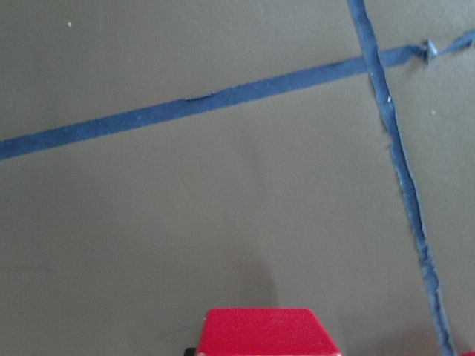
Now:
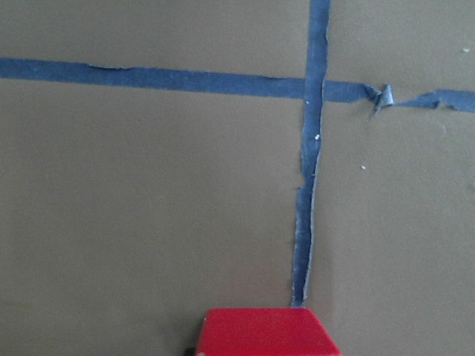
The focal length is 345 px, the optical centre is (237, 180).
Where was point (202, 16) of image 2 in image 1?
[263, 30]
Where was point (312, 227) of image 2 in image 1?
[411, 175]
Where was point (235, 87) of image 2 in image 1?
[310, 79]
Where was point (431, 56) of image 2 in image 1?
[452, 8]
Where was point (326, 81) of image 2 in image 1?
[379, 52]
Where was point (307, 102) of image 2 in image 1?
[372, 74]
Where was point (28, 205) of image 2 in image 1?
[169, 238]
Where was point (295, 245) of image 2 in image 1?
[404, 194]
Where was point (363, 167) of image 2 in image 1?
[433, 112]
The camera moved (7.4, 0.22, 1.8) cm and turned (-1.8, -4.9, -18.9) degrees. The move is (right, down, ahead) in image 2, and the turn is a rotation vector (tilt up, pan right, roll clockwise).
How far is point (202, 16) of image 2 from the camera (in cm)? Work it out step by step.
Match in image 1: (263, 30)
Lens distortion: small
Corrected for the turn = (263, 30) rotated by (1.8, 4.9, 18.9) degrees = (344, 37)
Disparity in x = 344 − 202 = 142 px
Pixels from centre = 344 − 237 = 107 px
Depth = (focal length × move right − pixels from centre × move ahead) ÷ disparity = (345 × 7.4 − 107 × 1.8) ÷ 142 = (2553 − 192.6) ÷ 142 = 2360.4 ÷ 142 = 16.6 cm
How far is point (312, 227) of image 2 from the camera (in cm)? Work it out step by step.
Match in image 1: (411, 175)
Lens distortion: small
Corrected for the turn = (411, 175) rotated by (1.8, 4.9, 18.9) degrees = (442, 228)
Disparity in x = 442 − 312 = 130 px
Pixels from centre = 442 − 237 = 205 px
Depth = (focal length × move right − pixels from centre × move ahead) ÷ disparity = (345 × 7.4 − 205 × 1.8) ÷ 130 = (2553 − 369) ÷ 130 = 2184 ÷ 130 = 16.8 cm
